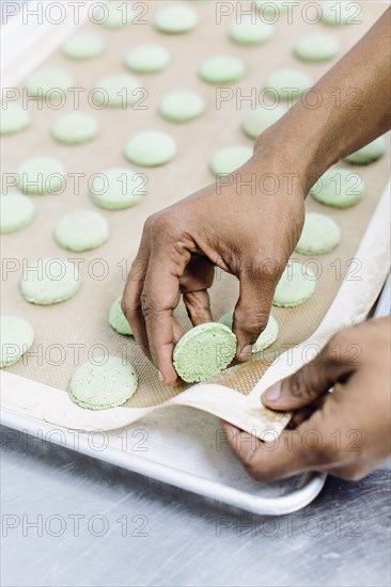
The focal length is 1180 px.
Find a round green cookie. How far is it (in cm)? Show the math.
Location: (103, 383)
Opposite edges: (68, 392), (136, 374)
Size in the image = √((136 - 68)² + (392 - 374)²) = 70 px
Physical size ≈ 3.9 cm
Depth = focal length · physical size / size in the image = 1180 · 3.9 / 70 = 65.7 cm
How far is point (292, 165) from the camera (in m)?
0.668
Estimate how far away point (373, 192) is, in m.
0.795
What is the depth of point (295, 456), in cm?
56.6
